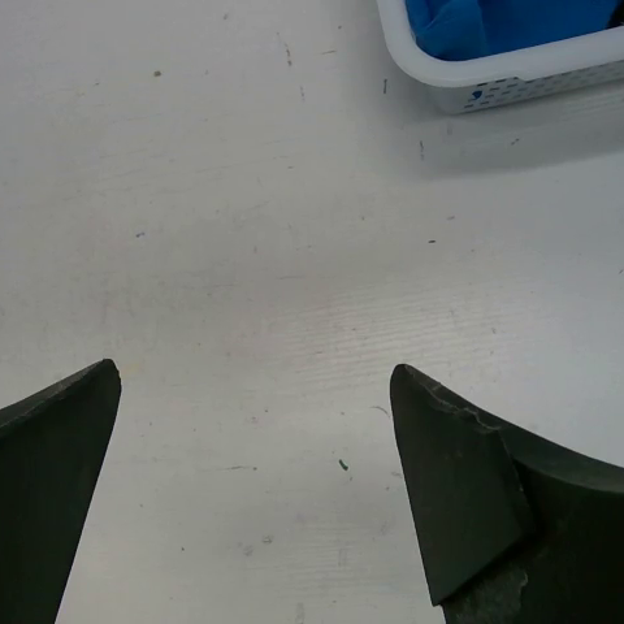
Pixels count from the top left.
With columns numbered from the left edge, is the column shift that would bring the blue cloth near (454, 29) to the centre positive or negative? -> Negative
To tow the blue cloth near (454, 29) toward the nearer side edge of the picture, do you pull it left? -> No
